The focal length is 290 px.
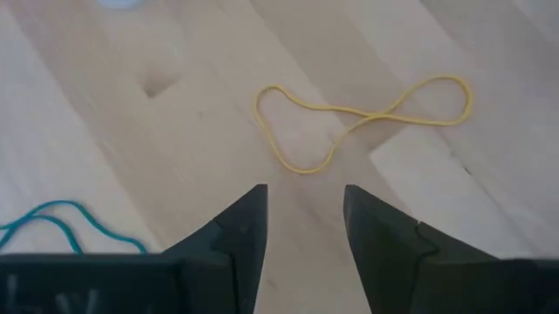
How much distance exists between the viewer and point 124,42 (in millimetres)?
197

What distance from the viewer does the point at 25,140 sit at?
0.191 metres

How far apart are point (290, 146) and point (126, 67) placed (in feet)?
0.410

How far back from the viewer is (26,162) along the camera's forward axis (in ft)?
0.622

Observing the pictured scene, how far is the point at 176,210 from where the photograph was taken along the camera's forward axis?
183mm

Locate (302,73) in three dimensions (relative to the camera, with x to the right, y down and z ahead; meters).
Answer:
(0.015, -0.056, 0.191)

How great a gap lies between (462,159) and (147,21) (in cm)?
23.1

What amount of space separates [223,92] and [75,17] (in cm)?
12.1

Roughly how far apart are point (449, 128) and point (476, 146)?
0.020 m

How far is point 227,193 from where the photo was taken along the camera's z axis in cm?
18.4

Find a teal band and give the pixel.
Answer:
[67, 230]

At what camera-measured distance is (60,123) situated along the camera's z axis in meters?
0.192

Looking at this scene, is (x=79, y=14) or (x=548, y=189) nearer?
(x=548, y=189)

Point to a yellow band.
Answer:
(362,114)

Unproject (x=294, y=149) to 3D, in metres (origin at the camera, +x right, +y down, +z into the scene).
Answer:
(0.010, -0.005, 0.185)

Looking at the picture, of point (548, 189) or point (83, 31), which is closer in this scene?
point (548, 189)

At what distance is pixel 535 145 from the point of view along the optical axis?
0.181 meters

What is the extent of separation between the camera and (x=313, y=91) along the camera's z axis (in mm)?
189
